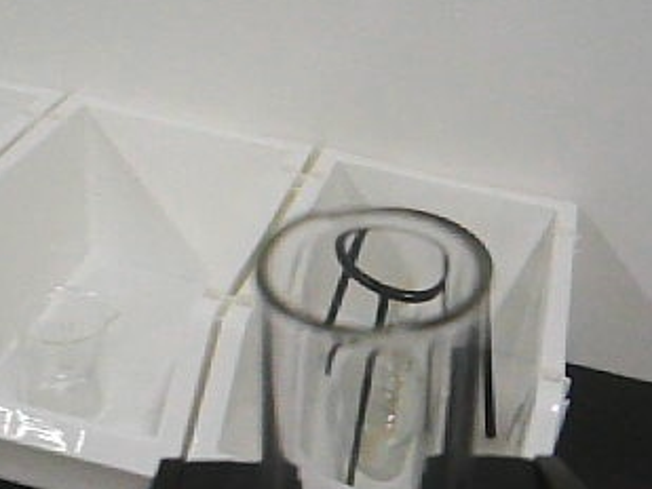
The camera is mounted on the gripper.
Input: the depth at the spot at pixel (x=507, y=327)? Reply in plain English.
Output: The spot at pixel (x=507, y=327) lies at roughly 23.0 in from the camera.
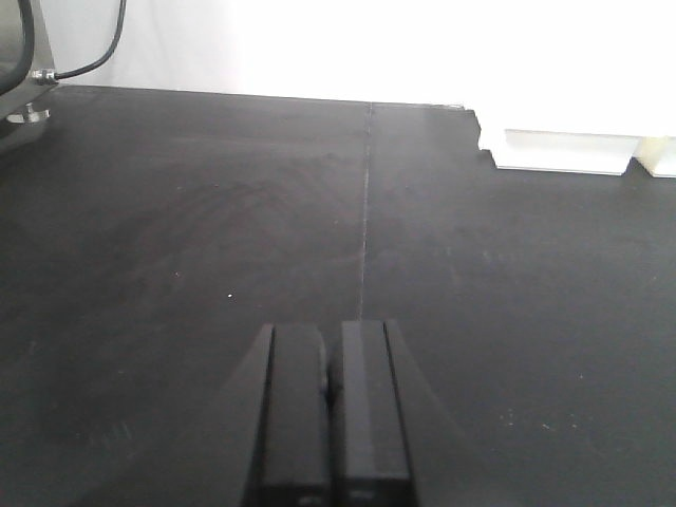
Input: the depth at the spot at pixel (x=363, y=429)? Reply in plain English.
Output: The spot at pixel (x=363, y=429) lies at roughly 3.1 in from the camera.
